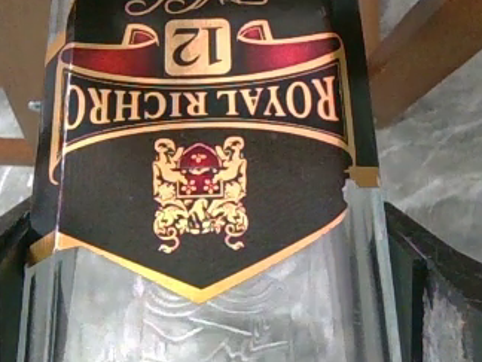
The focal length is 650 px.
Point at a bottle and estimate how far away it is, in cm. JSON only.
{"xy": [210, 361], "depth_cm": 10.0}
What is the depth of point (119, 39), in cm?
12.0
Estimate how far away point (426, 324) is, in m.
0.107
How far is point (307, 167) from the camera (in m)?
0.112
